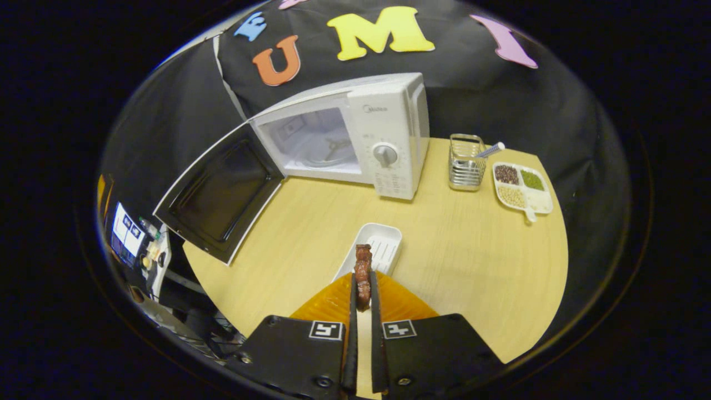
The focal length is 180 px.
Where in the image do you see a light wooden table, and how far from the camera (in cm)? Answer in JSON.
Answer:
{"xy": [455, 261], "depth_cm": 24.8}

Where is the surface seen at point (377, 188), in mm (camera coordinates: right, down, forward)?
(43, -34, 357)

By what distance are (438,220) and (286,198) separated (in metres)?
0.382

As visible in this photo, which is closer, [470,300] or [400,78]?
[470,300]

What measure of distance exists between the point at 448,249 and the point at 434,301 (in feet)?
0.342

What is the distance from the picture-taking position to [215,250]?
12.19 inches

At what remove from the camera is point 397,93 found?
184mm

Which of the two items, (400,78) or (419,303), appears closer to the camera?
(419,303)

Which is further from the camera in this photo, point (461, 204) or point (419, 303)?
point (461, 204)

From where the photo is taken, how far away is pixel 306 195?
0.451m

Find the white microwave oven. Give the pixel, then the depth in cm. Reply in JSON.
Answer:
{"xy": [389, 133], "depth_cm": 24.4}

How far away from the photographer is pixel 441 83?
418 millimetres

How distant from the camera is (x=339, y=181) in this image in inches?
17.96

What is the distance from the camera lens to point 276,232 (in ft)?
1.266

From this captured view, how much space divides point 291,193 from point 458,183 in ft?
1.398

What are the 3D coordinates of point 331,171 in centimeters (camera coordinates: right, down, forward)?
(-6.0, -8.6, 42.2)

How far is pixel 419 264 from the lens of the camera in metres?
0.265

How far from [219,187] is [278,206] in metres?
0.174

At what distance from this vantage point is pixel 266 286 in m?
0.289
